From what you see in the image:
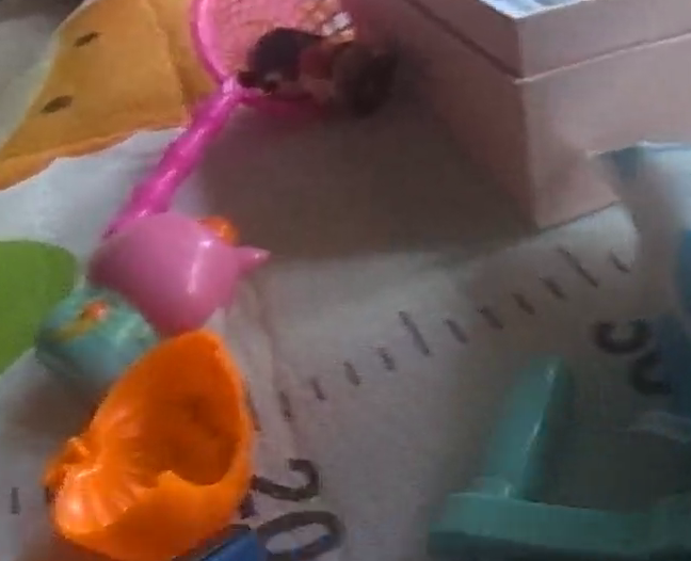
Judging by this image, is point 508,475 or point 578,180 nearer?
point 508,475

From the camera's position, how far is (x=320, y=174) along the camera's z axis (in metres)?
0.29

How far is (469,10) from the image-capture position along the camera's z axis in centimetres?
22.3

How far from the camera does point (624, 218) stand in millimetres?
232

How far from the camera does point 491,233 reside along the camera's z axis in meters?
0.24

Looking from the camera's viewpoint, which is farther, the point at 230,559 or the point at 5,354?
the point at 5,354

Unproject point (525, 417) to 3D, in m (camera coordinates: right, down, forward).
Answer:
(0.039, 0.030, 0.168)

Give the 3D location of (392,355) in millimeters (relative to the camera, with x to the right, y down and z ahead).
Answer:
(13, 20, 212)

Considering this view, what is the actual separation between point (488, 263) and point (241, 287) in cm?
7.9

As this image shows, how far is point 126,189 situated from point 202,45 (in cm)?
6.6

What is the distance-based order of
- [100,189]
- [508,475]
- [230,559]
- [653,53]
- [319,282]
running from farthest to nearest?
[100,189]
[319,282]
[653,53]
[508,475]
[230,559]

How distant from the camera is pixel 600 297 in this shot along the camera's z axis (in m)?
0.21

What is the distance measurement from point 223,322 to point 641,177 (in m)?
0.13

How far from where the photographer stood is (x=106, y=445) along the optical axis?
0.17 m

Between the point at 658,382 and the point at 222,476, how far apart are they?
0.343 ft

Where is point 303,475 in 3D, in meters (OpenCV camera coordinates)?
(-0.011, 0.046, 0.189)

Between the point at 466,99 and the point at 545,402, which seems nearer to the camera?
the point at 545,402

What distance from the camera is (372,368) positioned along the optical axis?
0.693 feet

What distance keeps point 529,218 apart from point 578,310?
40 mm

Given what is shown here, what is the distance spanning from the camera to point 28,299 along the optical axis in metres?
0.28

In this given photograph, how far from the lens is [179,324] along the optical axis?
21.3cm

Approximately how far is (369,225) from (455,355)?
0.230ft

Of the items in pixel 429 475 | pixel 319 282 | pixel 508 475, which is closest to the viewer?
pixel 508 475
